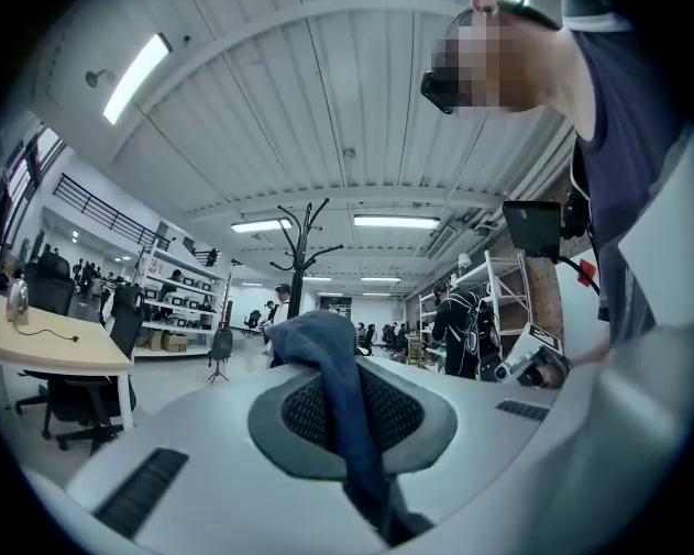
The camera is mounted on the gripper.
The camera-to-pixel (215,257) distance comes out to 5.31 metres.
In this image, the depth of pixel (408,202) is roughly 2.19 metres.
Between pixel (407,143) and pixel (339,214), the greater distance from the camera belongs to pixel (339,214).
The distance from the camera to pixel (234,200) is 2.20 metres.
